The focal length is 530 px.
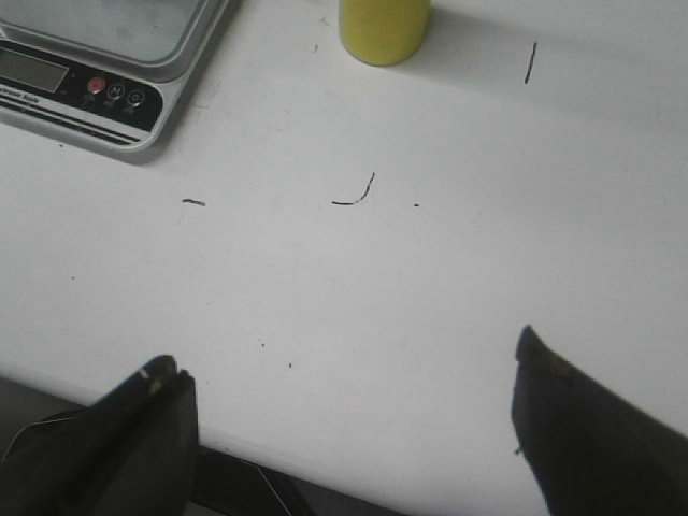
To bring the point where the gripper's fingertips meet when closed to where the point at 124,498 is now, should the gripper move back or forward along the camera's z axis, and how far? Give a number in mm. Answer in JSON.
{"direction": "back", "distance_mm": 32}

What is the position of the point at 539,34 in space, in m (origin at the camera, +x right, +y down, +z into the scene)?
(0.148, -0.157, 0.399)

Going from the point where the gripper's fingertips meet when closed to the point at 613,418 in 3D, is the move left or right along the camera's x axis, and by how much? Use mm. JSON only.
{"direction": "right", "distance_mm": 39}

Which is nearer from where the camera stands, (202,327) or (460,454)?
(460,454)

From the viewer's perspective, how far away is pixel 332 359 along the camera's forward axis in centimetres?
31.7

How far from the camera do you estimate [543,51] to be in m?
0.394

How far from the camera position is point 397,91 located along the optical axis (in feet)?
1.251

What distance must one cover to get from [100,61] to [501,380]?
0.330 metres

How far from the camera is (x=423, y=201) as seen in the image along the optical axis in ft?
1.155

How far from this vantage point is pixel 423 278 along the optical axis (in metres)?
0.334

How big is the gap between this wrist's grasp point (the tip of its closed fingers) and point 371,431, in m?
0.201

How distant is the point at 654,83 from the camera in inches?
15.13

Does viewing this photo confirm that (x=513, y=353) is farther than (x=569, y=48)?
No

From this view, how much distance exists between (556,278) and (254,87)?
244 millimetres

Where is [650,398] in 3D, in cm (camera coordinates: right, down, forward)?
(18.0, 8.9, 31.0)

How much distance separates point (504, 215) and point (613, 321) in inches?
3.60

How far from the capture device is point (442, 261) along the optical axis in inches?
13.30

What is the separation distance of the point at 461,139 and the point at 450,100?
0.032 meters

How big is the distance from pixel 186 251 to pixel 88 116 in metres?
0.111

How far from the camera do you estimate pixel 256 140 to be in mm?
367

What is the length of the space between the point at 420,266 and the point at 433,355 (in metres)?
0.056

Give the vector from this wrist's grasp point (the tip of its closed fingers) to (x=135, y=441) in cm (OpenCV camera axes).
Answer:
(-3.7, 0.0, -2.8)

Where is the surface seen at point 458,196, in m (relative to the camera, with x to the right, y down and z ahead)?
(0.079, -0.033, 0.354)

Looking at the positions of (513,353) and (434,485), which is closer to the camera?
(434,485)

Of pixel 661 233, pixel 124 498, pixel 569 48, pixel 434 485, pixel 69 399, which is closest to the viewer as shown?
pixel 124 498

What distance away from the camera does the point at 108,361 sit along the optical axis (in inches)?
12.43

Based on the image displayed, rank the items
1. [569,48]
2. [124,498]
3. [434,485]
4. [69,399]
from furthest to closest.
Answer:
[569,48] → [69,399] → [434,485] → [124,498]
